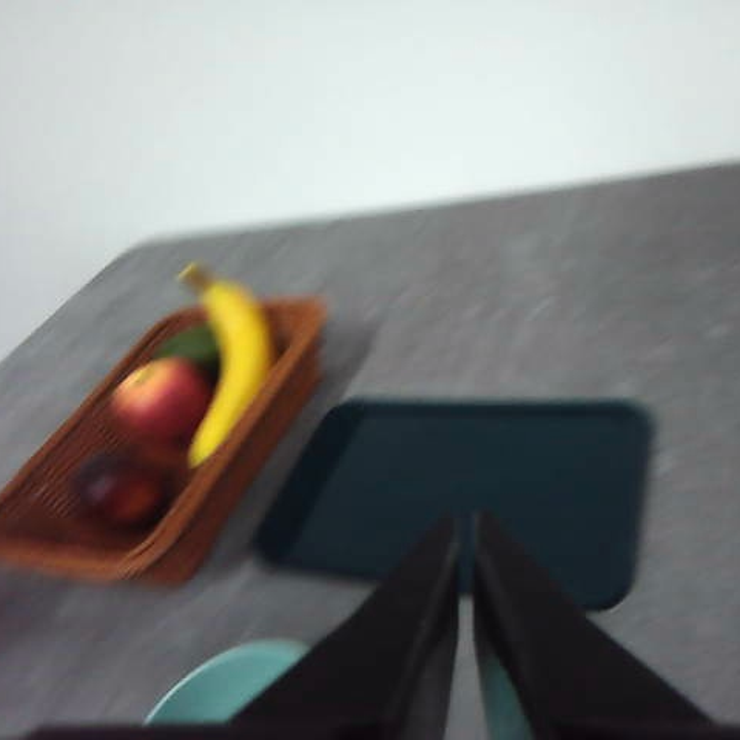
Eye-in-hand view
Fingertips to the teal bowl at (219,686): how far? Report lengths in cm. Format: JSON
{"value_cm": 31.8}
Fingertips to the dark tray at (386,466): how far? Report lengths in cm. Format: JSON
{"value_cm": 40.4}
